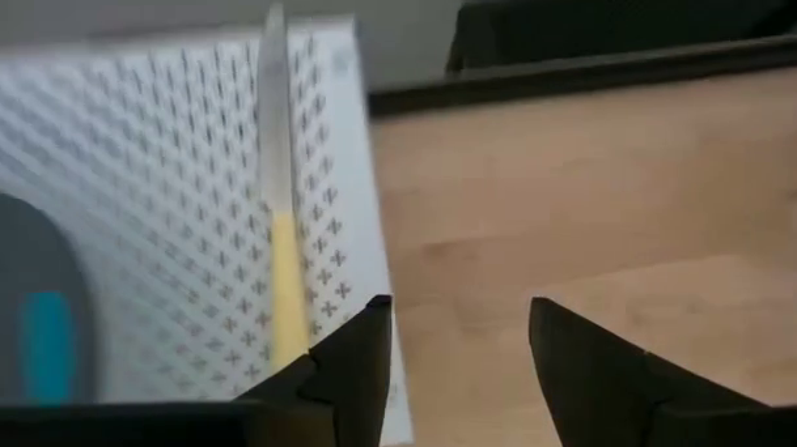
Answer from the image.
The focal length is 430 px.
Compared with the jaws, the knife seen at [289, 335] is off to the left.
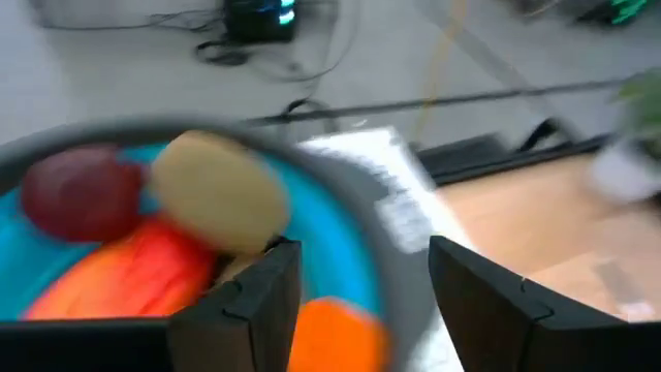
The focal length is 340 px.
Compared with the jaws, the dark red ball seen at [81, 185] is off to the left.
